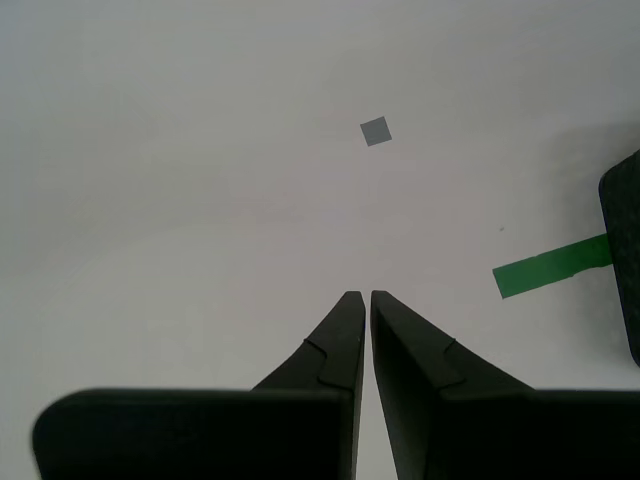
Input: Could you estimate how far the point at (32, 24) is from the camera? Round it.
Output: Depth: 39 centimetres.
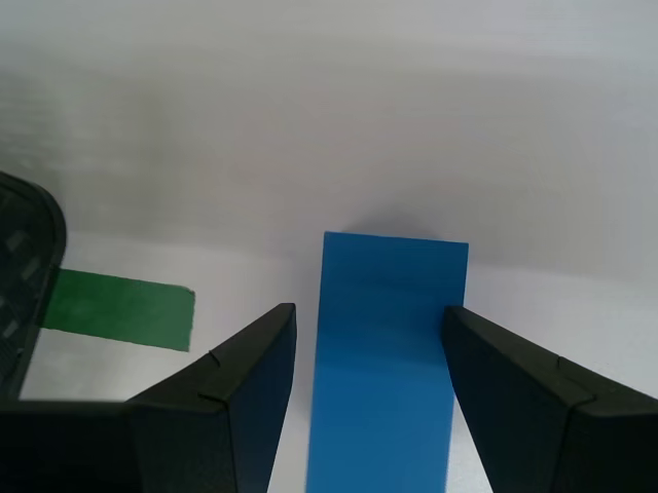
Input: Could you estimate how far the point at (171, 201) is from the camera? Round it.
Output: Depth: 16 centimetres.
